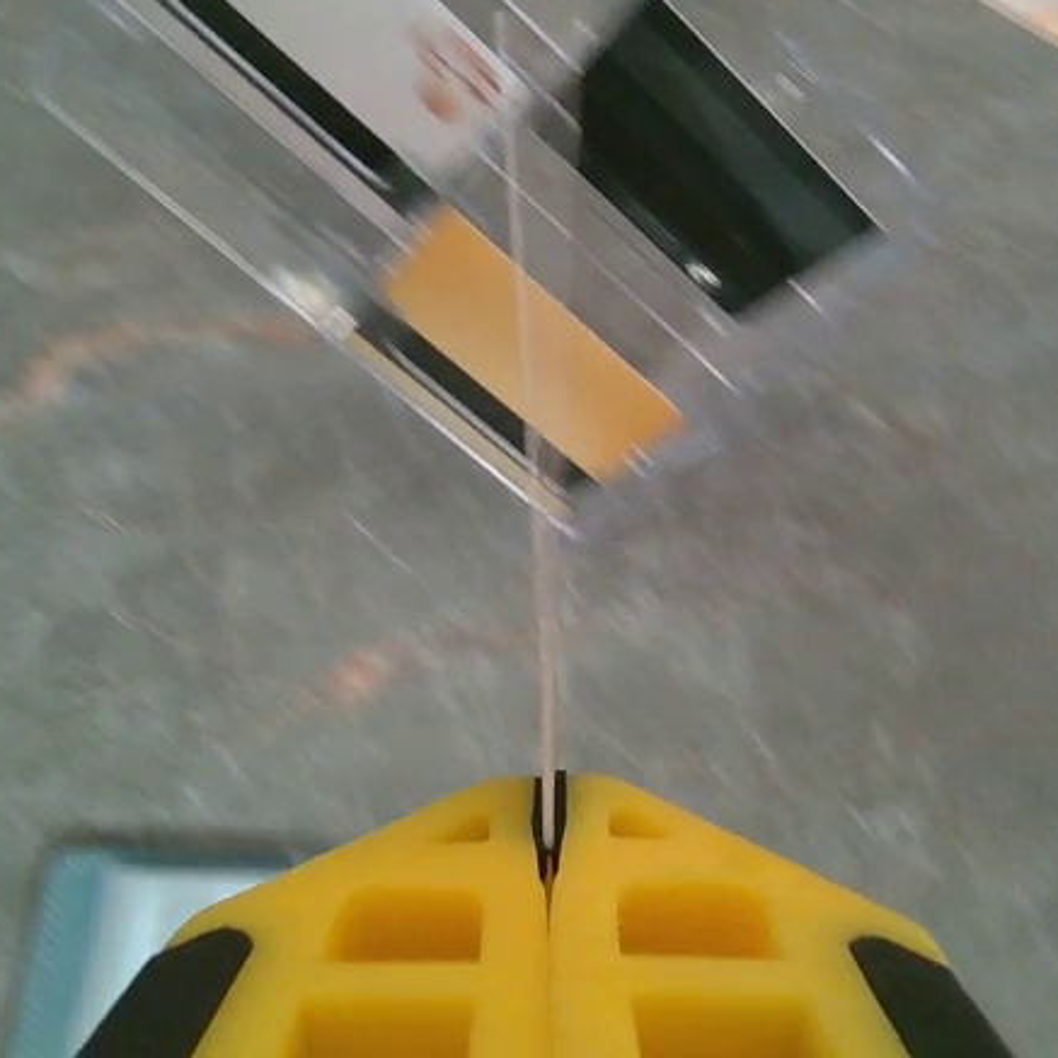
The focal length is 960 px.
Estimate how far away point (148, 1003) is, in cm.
5.5
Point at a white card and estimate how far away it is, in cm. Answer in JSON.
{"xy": [318, 6], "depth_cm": 23.0}
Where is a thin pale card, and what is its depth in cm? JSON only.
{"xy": [529, 456], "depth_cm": 28.8}
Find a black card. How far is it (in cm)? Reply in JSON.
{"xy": [720, 165], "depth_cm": 24.6}
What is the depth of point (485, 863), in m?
0.073
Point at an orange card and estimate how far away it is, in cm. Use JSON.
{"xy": [529, 345], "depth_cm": 26.3}
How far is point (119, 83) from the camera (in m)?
0.261
